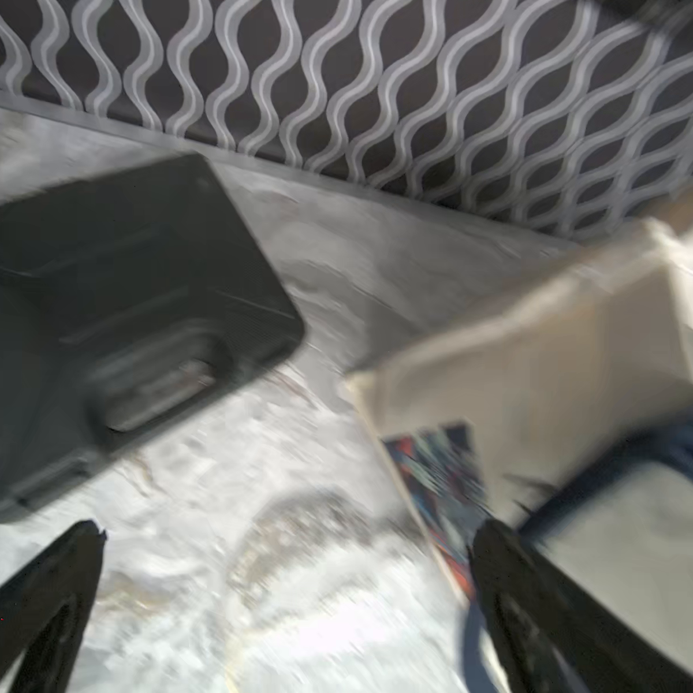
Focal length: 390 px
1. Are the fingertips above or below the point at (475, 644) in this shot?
Above
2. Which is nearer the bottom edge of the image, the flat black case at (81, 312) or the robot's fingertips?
The robot's fingertips
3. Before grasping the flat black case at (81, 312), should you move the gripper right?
No
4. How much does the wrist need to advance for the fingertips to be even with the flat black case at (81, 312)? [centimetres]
16.9
